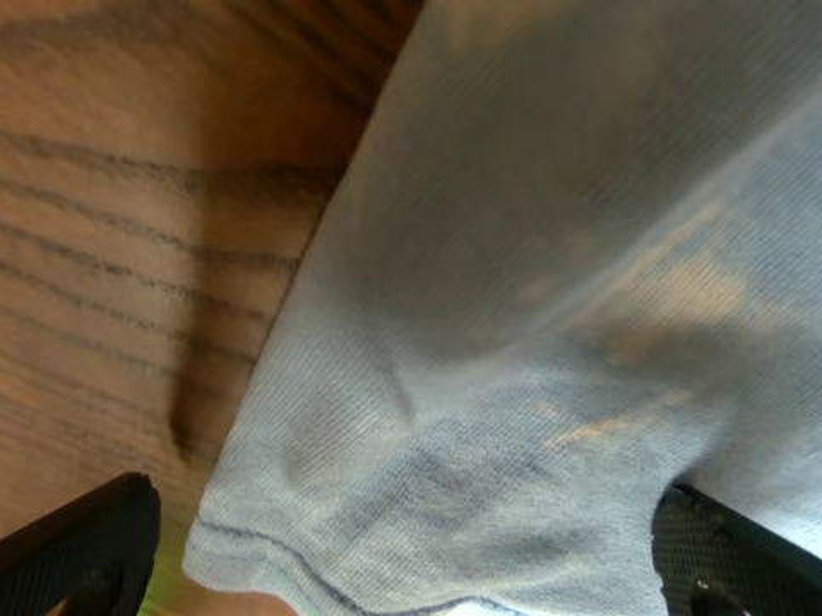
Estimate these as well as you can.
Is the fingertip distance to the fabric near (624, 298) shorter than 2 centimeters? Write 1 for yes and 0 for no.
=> 0
